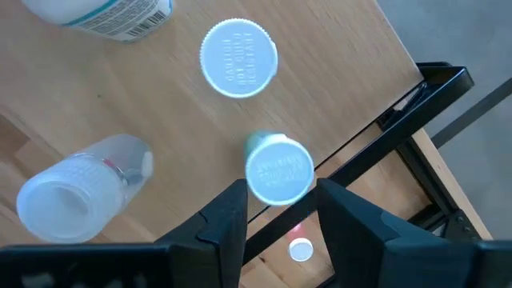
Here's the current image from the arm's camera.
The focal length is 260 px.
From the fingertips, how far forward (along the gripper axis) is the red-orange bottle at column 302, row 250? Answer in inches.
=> 5.3
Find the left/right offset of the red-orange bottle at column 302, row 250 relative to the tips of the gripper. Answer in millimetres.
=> right 35
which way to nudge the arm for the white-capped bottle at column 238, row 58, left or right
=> left
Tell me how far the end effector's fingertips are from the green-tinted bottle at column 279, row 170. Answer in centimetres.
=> 1.3
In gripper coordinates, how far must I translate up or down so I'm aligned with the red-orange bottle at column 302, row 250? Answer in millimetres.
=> down 156
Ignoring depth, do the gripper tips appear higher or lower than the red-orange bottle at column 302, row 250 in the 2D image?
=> higher
